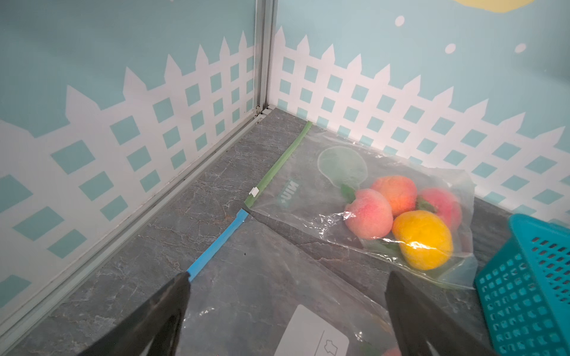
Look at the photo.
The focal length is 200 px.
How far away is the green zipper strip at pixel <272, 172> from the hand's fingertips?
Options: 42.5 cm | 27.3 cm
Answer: 27.3 cm
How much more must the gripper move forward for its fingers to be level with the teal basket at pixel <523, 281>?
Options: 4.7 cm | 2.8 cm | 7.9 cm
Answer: 7.9 cm
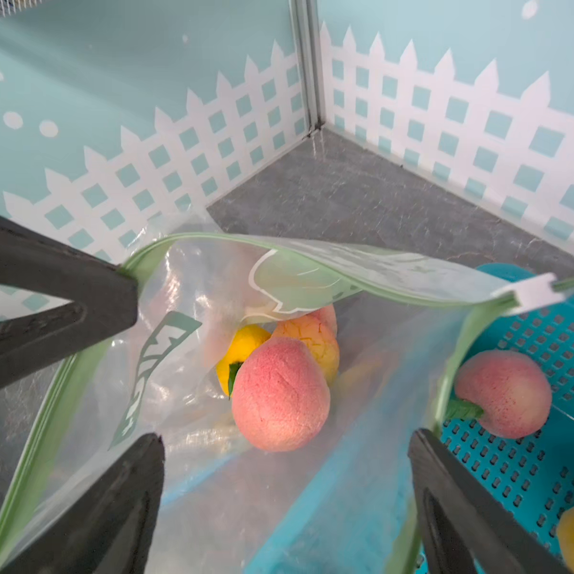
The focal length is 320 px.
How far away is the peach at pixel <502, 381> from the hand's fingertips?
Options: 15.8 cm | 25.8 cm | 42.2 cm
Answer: 25.8 cm
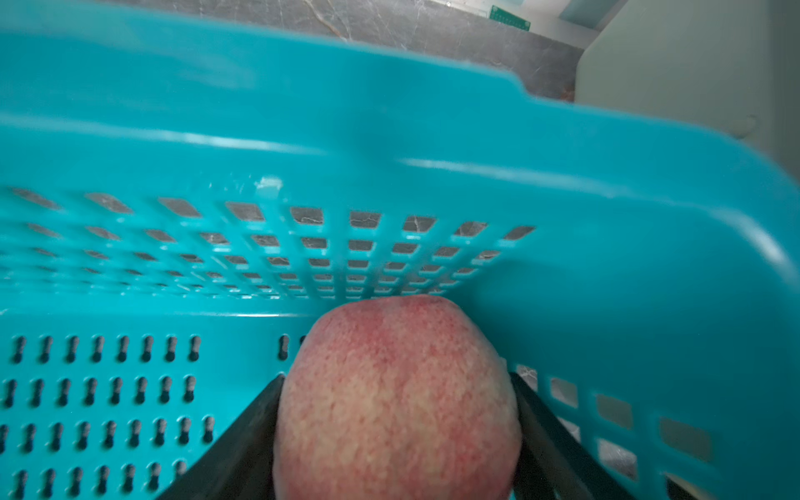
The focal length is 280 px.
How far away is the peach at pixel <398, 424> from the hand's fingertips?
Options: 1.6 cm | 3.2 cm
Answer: 3.2 cm
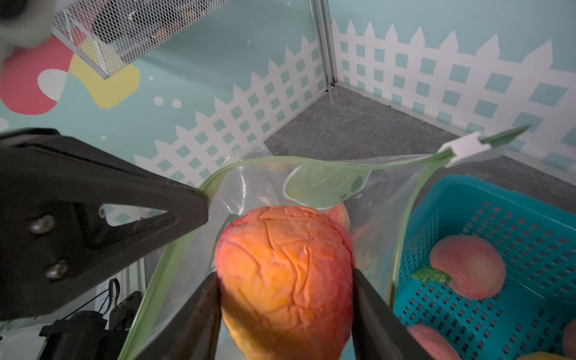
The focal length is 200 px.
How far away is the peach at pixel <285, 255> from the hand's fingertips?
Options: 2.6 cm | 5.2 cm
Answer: 2.6 cm
